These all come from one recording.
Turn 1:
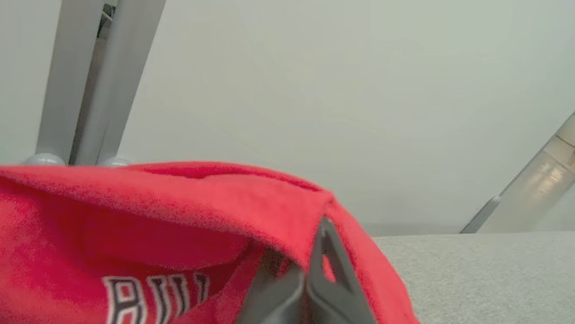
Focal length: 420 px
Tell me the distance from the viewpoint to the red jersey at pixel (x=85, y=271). 104 mm
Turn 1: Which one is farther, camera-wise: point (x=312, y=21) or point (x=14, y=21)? Point (x=312, y=21)
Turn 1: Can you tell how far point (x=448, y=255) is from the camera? 365 mm
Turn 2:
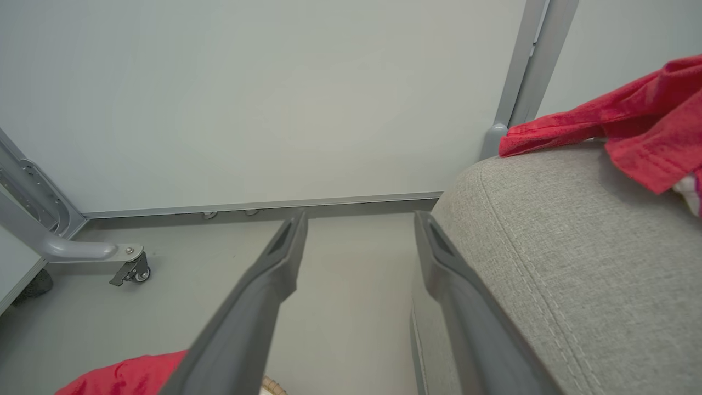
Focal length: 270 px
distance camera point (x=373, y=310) 487 mm
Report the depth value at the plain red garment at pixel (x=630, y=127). 200 mm
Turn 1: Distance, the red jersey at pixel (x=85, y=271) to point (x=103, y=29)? 337 mm
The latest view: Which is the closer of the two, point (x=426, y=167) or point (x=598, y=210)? Point (x=598, y=210)
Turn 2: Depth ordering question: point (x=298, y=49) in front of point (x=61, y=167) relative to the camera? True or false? True
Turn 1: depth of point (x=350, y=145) 637 mm
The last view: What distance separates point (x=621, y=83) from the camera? 443 mm
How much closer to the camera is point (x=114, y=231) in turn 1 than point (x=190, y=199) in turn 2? 503 mm
